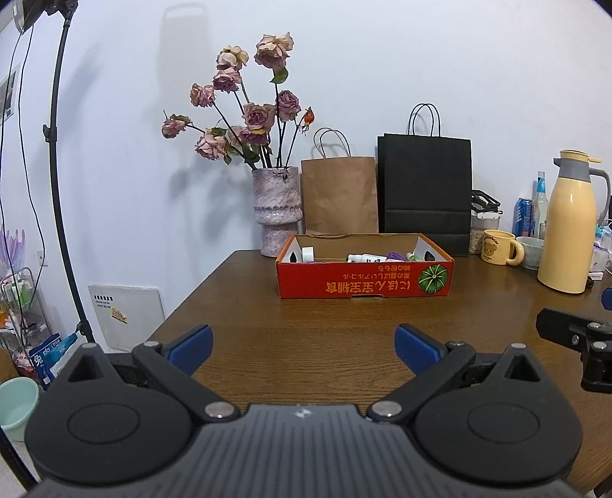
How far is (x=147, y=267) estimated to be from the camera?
0.96m

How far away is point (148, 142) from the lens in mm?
823

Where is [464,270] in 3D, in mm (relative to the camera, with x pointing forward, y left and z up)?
(621, -393, -36)

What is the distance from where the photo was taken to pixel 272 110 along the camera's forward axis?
1.943 feet

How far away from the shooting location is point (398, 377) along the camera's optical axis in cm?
30.6

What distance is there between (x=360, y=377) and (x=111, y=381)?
30.1 cm

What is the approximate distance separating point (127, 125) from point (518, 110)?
1380 millimetres

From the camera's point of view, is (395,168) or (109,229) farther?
(109,229)

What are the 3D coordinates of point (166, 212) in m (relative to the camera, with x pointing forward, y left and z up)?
(0.894, 0.472, 0.149)

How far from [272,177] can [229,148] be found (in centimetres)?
13.4

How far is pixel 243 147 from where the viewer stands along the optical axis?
701 mm

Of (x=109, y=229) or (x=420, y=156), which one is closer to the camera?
(x=420, y=156)

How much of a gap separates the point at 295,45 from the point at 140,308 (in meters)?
1.11

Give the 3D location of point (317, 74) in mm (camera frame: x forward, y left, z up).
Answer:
(726, -39, 537)

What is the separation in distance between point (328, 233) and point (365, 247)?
12.5 centimetres

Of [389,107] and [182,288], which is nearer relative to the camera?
[389,107]

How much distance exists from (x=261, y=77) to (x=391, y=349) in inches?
31.77

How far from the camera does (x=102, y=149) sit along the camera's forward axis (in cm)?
83.7

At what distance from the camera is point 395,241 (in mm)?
706

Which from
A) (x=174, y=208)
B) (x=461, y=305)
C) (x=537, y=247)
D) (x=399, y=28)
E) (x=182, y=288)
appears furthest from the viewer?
(x=182, y=288)

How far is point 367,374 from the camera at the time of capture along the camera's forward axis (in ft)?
1.04

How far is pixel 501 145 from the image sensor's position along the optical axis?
724mm

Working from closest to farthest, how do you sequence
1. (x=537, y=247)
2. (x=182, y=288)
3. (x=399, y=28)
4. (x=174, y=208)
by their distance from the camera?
(x=537, y=247)
(x=399, y=28)
(x=174, y=208)
(x=182, y=288)
